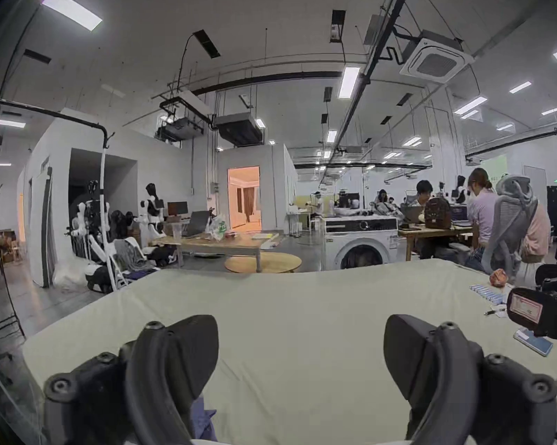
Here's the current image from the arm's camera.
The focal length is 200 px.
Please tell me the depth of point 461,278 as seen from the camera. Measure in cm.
69.0 centimeters.
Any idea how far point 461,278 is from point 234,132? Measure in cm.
About 584.8 centimeters apart.
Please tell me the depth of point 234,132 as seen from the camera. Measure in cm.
It's about 527.3 centimeters away.
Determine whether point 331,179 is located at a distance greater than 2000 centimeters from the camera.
no
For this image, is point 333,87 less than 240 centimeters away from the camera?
no
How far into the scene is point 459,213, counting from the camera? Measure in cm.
Roughly 143.7 centimeters.
